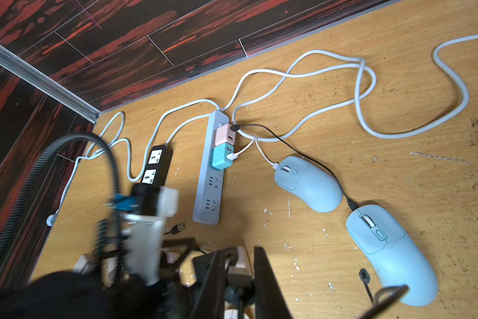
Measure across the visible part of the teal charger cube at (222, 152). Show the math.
True size ≈ 4.7 cm
Edge pixels: (222, 169), (223, 143)
Size in the image = √((223 - 222)² + (169 - 143)²) = 26 px
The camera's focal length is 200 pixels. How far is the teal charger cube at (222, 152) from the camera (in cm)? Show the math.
Depth = focal length · true size / size in the image = 200 · 4.7 / 26 = 36.2 cm
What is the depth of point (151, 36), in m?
0.542
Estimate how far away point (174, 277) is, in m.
0.210
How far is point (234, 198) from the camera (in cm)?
39.3
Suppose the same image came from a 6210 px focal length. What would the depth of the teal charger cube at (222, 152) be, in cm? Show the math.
Depth = focal length · true size / size in the image = 6210 · 4.7 / 26 = 1122.6 cm
